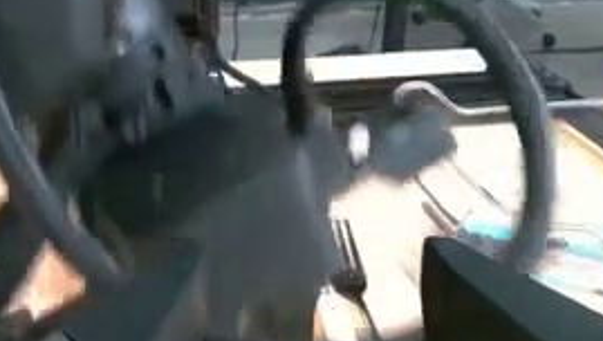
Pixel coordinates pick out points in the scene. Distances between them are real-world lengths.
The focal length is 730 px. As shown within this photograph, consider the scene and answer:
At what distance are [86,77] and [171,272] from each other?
6.8cm

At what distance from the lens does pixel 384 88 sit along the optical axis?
69.9 cm

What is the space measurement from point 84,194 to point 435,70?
0.597 metres

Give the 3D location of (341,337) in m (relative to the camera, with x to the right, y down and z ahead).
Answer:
(0.021, 0.091, 0.403)

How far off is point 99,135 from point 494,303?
138mm

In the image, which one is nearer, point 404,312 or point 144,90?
point 144,90

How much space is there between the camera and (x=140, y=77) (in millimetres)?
199

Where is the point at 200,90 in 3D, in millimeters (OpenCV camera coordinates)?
(-30, -24, 214)

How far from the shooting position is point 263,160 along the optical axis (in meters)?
0.174

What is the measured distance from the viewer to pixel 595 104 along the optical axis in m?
0.634

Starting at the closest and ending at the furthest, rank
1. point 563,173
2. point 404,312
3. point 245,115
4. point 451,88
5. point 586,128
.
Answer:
point 245,115
point 404,312
point 563,173
point 586,128
point 451,88

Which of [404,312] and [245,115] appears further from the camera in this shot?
[404,312]

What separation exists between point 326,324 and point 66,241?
0.936ft

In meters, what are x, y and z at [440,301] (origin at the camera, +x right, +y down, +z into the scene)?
(0.018, 0.017, 0.099)

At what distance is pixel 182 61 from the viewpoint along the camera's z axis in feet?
0.698

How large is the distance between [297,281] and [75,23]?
85mm

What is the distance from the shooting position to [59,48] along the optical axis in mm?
139

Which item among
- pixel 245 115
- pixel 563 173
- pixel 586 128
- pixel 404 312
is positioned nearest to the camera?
pixel 245 115

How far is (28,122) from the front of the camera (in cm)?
14.7

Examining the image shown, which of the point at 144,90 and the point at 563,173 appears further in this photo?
the point at 563,173

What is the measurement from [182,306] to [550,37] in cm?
369.2

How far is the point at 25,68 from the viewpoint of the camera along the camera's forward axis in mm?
140

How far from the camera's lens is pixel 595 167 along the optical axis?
0.599 metres
